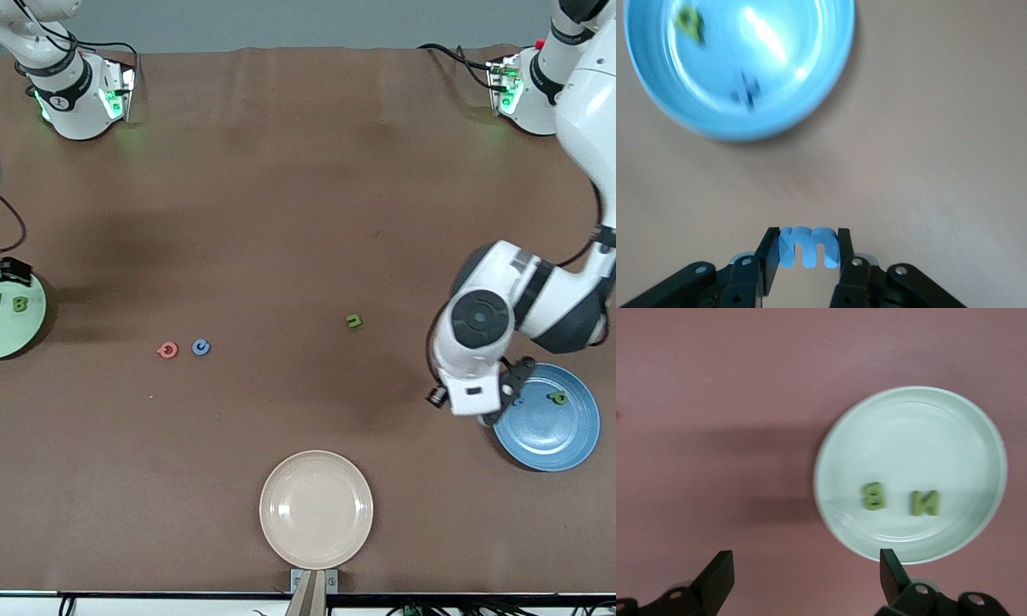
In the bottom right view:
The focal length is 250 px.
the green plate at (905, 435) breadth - 7.8 in
